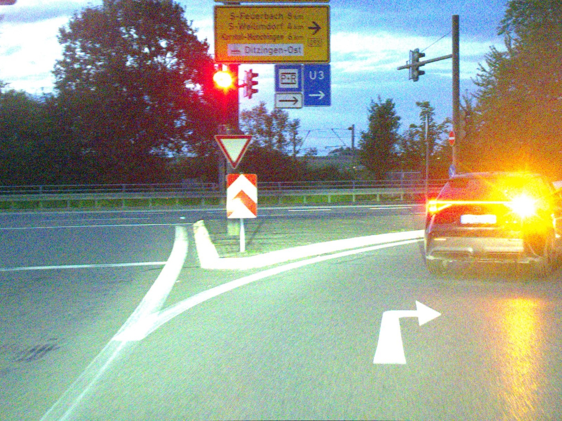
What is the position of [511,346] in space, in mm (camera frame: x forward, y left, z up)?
(11097, -2135, -1247)

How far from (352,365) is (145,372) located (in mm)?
1722

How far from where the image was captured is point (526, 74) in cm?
6991

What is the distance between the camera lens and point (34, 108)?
206 feet

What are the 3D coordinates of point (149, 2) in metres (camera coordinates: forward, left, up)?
(62.97, 6.87, 10.81)

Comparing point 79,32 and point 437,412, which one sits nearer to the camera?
point 437,412

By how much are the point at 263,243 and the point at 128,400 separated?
14.6 m

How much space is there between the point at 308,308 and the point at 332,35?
12841 millimetres

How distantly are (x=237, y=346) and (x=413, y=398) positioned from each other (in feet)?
9.14

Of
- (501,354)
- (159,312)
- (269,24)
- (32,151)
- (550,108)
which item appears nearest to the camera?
(501,354)

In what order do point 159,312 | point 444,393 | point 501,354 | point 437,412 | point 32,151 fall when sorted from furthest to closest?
1. point 32,151
2. point 159,312
3. point 501,354
4. point 444,393
5. point 437,412

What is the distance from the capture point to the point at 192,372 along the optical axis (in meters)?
9.60

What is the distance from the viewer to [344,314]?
44.4 ft

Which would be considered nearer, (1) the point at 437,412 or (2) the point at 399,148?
(1) the point at 437,412

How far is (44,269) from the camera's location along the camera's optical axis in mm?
20316

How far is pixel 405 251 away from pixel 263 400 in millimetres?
15120

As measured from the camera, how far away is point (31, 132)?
215 ft

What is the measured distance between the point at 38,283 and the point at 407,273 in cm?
561

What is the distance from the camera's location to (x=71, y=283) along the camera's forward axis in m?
17.7

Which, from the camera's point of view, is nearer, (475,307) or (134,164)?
(475,307)

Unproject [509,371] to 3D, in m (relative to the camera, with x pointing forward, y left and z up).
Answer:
(9.75, -1.86, -1.30)

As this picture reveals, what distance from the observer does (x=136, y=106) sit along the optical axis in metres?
64.3

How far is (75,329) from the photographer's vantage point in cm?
1245
